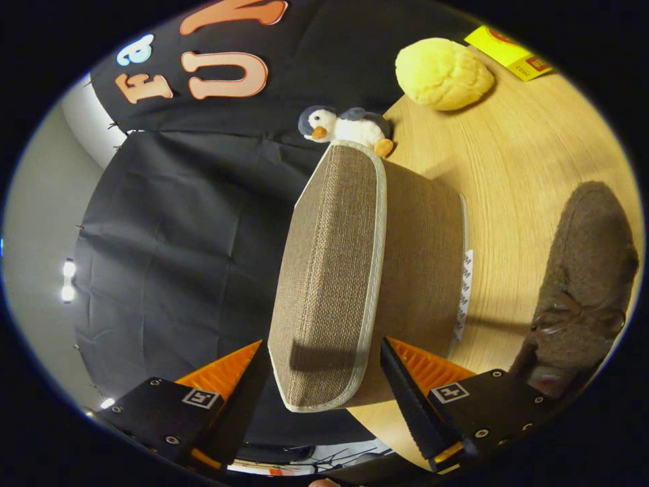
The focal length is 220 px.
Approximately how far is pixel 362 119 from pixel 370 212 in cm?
38.2

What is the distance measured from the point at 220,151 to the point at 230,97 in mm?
321

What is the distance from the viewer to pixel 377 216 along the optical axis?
0.16 m

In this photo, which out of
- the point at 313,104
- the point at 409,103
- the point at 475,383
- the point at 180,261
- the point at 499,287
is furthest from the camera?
the point at 180,261

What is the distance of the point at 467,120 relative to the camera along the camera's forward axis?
241 millimetres

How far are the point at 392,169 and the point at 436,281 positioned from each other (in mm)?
133

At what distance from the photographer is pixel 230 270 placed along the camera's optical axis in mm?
881

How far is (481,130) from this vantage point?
217 mm

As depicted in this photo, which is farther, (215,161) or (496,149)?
(215,161)

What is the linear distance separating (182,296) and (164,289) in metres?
0.11

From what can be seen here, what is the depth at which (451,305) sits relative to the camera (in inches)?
8.04

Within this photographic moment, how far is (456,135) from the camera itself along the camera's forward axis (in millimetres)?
268

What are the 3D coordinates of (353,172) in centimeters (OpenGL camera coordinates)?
(2.2, 6.4, -16.4)

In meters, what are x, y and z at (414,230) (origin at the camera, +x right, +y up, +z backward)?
(0.085, 0.014, -0.197)

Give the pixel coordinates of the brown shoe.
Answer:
(588,284)

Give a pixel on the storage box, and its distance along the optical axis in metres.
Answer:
(351,270), 0.149 metres

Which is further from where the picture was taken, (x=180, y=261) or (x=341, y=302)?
(x=180, y=261)

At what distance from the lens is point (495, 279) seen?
185 mm

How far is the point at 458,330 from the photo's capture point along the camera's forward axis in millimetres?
203
